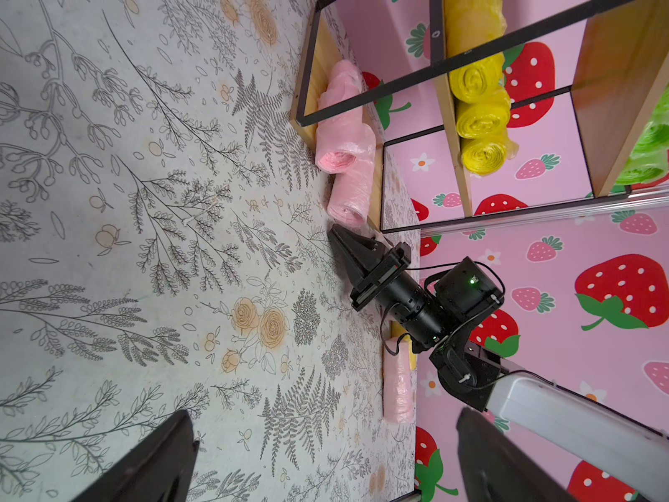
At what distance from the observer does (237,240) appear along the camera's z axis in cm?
25.1

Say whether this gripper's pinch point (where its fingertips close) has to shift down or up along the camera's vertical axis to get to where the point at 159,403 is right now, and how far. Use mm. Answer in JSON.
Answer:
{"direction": "down", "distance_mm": 40}

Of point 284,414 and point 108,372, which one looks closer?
point 108,372

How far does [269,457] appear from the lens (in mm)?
256

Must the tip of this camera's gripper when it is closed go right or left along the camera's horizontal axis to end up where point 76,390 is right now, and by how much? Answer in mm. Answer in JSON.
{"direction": "left", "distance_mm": 136}

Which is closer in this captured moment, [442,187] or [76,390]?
[76,390]

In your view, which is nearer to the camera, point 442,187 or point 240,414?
point 240,414

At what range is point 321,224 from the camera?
1.249 ft

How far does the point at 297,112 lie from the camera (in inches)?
13.33

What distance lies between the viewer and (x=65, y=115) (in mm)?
155

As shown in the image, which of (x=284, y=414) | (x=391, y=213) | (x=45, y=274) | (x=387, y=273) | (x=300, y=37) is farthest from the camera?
(x=391, y=213)

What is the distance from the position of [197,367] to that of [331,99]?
31.4cm

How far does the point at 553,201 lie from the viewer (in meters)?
0.813

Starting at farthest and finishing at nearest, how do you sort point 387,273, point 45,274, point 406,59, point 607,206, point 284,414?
1. point 607,206
2. point 406,59
3. point 387,273
4. point 284,414
5. point 45,274

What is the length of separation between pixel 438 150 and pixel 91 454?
30.71 inches

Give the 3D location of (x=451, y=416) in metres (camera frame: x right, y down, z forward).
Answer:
(0.296, 0.392, 0.702)

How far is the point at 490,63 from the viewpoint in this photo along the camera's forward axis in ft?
0.888

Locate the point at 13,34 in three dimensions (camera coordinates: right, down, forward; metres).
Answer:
(-0.160, -0.101, 0.141)

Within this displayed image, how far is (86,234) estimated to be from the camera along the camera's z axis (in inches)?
6.18

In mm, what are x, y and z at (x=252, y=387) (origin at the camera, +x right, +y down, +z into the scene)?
(-74, 115, 248)

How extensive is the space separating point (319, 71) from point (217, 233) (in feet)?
0.917

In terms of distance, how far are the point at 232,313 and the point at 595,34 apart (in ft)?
1.794

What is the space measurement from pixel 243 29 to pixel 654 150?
47.0 cm

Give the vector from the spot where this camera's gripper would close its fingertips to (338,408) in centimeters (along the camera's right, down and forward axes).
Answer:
(0.5, 14.5, 27.8)

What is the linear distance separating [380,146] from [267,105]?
35.2 cm

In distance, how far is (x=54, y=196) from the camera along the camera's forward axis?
0.147 m

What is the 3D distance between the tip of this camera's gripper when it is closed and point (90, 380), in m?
0.146
